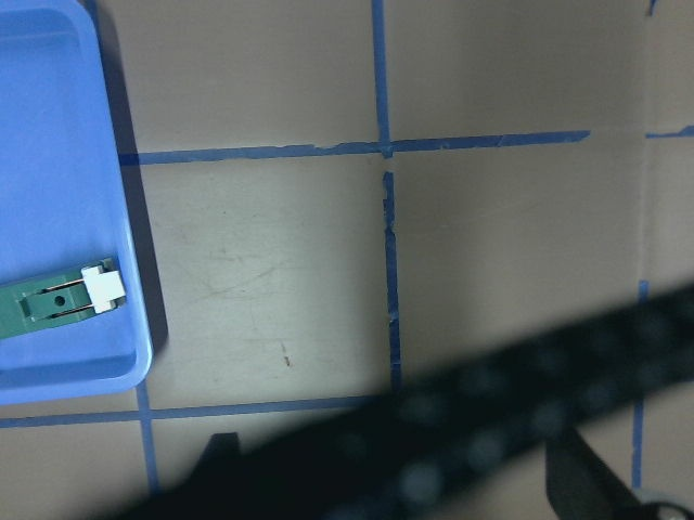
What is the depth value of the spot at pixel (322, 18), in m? 0.423 m
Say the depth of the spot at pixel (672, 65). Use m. 0.440 m
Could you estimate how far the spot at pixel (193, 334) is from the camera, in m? 0.464 m
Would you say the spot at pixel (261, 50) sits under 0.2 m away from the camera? no
